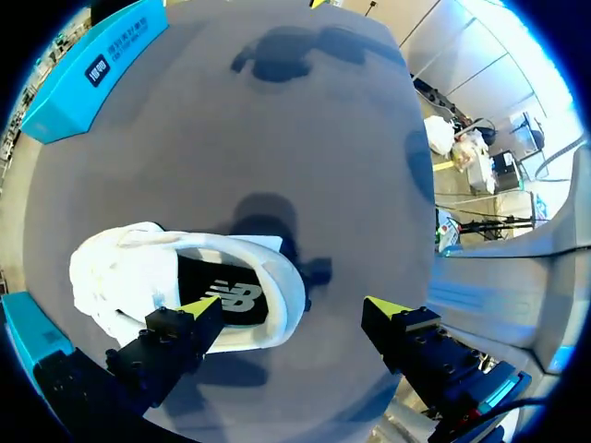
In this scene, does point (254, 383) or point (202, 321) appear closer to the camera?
point (202, 321)

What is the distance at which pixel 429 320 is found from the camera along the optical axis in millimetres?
62

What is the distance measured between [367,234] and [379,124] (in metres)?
0.182

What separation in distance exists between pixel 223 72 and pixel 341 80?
7.75 inches

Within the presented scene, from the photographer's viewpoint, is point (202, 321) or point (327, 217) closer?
point (202, 321)

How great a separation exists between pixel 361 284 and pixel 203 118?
30.0 cm

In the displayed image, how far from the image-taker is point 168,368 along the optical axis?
0.043 metres

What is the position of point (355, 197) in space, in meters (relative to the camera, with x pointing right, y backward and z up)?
(0.077, -0.237, 0.037)

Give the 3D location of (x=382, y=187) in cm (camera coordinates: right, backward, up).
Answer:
(12.3, -24.7, 5.3)

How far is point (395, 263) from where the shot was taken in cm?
24.0

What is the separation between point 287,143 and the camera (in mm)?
229

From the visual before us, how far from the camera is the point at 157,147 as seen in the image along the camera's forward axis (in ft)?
0.648

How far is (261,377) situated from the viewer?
193 mm

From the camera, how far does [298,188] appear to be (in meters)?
0.225

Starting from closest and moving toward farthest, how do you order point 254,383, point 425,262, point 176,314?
point 176,314 → point 254,383 → point 425,262

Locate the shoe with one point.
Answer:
(120, 273)

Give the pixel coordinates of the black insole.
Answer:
[232, 296]

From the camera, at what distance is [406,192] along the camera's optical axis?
255 millimetres

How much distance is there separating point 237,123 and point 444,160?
6.110 ft
